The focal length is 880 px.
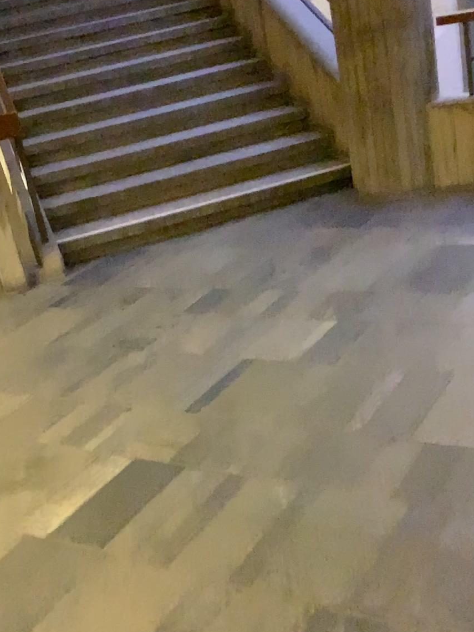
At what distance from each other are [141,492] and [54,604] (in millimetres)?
514

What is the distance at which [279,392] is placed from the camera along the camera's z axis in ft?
10.2

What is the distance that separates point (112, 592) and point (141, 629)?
0.18m

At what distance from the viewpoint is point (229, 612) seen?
81.7 inches

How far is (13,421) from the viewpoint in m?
3.26

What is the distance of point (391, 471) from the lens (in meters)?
2.53

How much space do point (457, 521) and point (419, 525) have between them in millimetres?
93

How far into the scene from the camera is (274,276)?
426cm

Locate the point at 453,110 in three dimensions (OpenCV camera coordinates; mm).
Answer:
(1211, -1155, 5040)

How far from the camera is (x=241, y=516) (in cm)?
244

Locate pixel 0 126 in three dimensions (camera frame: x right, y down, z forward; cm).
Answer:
(-132, -105, 486)

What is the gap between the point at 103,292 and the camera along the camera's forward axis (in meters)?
4.48

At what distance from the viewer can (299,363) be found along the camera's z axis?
331 cm

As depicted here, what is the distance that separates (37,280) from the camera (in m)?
4.86

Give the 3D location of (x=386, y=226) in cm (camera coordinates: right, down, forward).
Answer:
(79, -47, 470)

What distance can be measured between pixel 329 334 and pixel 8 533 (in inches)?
60.0
